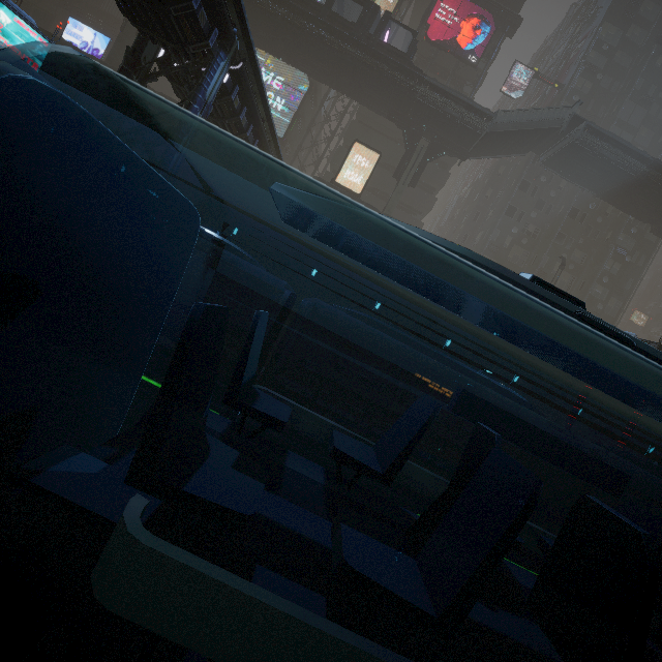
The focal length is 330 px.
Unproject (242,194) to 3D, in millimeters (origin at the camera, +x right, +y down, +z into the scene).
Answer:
(-6588, -10132, 24656)

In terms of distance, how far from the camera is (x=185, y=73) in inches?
457

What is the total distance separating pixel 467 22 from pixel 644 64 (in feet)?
64.1

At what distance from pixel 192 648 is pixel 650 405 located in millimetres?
2797

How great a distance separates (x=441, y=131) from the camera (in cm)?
2816

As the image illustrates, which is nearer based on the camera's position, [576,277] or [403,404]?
[403,404]

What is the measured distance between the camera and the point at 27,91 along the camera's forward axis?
1.23 meters

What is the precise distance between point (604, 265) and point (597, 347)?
4332cm

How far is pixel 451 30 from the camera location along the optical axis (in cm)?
3338

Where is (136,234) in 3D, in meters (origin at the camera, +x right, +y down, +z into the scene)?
(-1.30, -0.64, 2.20)

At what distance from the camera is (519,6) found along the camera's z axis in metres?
36.1

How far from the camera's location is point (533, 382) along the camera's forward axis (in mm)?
25875

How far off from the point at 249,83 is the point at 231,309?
11.5 metres

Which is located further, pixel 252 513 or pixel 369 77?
pixel 369 77

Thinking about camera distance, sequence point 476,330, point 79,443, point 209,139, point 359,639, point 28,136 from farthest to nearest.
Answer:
point 476,330 → point 209,139 → point 79,443 → point 28,136 → point 359,639

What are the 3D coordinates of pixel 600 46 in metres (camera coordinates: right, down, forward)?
(28.14, -29.76, 34.56)

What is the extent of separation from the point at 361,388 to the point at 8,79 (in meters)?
7.21

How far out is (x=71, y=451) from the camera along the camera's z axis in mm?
1629

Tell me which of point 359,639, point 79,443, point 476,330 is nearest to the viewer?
point 359,639

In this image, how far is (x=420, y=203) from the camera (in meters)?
35.6

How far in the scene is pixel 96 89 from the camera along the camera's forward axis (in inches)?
952

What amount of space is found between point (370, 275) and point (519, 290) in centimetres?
2365

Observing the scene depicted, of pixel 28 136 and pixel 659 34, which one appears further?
pixel 659 34
